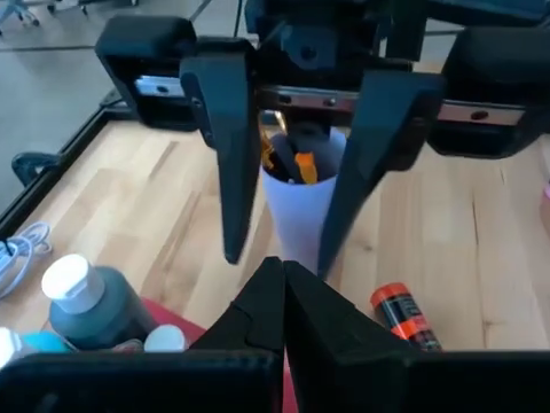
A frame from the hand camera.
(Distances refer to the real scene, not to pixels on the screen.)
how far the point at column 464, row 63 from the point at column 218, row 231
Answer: I get 32.5 cm.
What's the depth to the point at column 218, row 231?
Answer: It's 42.6 cm away.
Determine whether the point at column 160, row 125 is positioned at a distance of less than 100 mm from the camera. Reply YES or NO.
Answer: NO
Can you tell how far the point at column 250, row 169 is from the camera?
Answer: Approximately 15.2 cm.
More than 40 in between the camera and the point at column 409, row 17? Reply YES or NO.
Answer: NO
